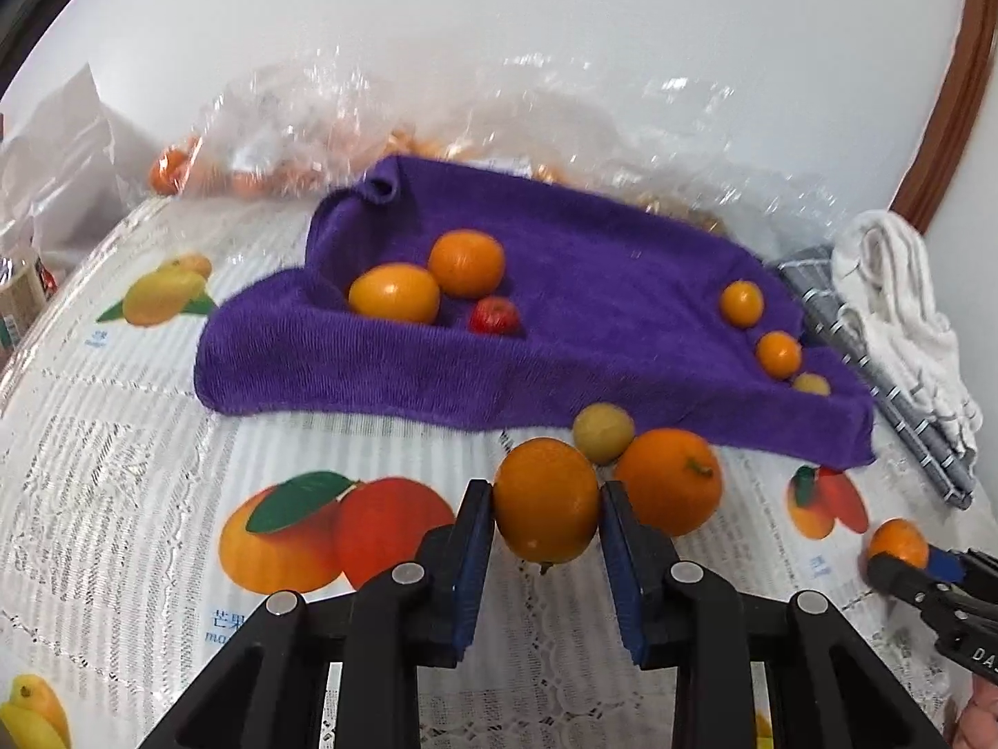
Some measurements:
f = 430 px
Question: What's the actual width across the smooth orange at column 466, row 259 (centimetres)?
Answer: Roughly 4.0 cm.

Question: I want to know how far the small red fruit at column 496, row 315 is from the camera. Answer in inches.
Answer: Looks like 7.5 in.

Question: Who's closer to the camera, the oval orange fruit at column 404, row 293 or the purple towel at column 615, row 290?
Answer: The oval orange fruit is closer.

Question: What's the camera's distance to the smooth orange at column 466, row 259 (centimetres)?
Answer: Maybe 20.4 cm.

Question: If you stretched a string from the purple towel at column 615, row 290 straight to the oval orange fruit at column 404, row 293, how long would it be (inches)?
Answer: 6.0 in

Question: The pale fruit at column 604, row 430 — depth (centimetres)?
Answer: Estimated at 16.1 cm.

